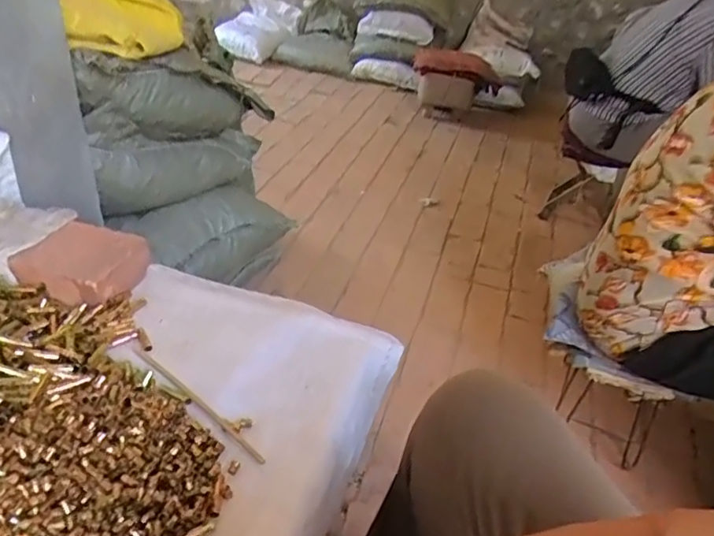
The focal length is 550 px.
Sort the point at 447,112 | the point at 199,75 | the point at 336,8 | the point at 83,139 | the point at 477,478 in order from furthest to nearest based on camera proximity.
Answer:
the point at 447,112, the point at 336,8, the point at 199,75, the point at 83,139, the point at 477,478

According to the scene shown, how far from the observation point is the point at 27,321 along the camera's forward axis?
60.4 cm

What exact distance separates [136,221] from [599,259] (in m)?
0.877

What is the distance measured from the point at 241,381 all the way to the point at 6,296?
0.930 ft

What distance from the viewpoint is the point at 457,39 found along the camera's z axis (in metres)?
2.183

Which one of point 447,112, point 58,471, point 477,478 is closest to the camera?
point 58,471

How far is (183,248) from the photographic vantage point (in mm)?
1123

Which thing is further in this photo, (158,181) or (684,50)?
(684,50)

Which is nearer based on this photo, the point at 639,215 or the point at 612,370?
the point at 639,215

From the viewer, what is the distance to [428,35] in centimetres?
203.6

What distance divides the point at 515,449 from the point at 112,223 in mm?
812

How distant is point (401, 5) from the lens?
1928mm

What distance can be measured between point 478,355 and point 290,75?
5.255 feet

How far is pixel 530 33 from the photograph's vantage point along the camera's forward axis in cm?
220.2

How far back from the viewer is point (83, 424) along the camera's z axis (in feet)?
1.574

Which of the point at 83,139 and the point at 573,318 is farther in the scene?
the point at 573,318

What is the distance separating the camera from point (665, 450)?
1.217 metres

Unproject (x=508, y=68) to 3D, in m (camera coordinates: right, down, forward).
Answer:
(0.602, -0.791, 2.207)

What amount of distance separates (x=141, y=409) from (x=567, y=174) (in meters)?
1.942

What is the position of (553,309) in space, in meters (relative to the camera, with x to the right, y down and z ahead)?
(0.423, 0.089, 1.190)

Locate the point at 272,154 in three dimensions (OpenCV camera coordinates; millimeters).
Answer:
(-293, -396, 1930)

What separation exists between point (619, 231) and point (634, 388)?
32.7cm

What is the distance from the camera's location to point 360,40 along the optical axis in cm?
216.1
